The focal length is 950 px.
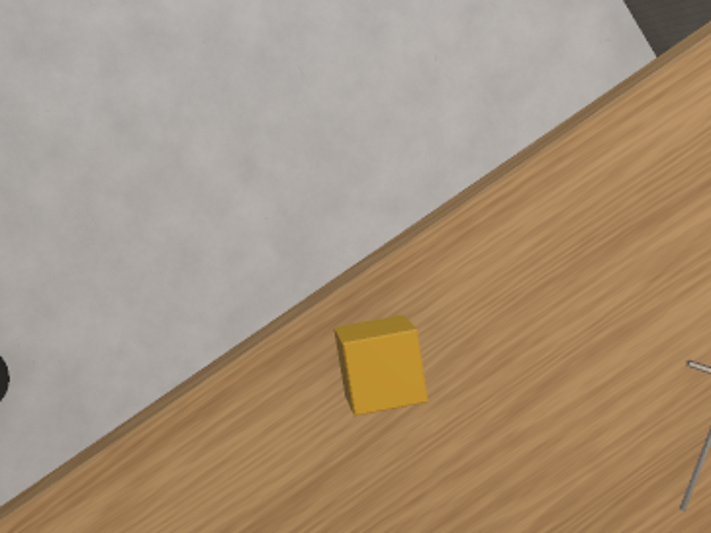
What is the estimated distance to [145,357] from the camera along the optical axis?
120.6cm

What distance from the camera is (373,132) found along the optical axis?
1.20 metres

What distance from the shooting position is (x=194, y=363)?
1216mm

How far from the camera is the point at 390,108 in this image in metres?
1.20

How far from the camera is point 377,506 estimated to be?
469 mm

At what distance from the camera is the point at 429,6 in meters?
1.19

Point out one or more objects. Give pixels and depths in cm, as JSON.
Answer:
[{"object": "block", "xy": [380, 365], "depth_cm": 42.3}]

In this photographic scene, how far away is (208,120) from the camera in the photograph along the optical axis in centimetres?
117.2

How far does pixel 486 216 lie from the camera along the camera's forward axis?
455 millimetres
